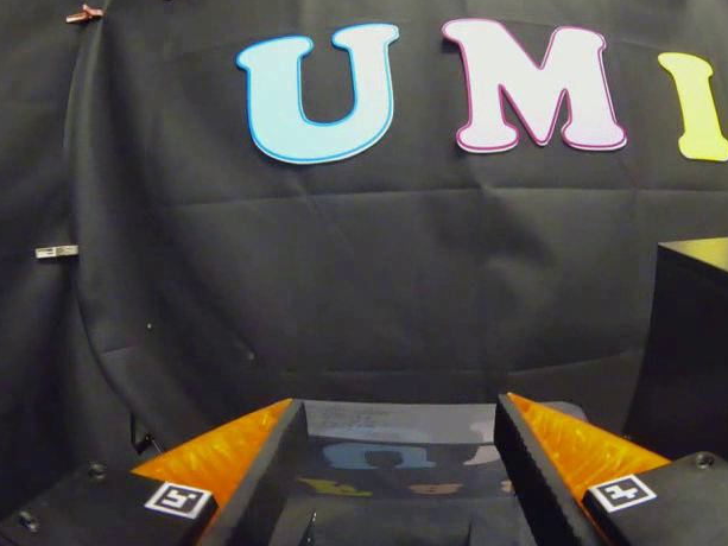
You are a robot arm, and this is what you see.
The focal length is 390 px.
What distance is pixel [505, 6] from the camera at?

I'd say 58.1cm.

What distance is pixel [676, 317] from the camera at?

I'd say 23.1cm.

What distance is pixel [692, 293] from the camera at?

I'd say 20.6cm.

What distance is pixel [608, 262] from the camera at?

I'd say 66.4cm.

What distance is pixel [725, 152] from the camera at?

I'd say 54.2cm.

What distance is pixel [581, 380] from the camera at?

I'd say 71.9cm.

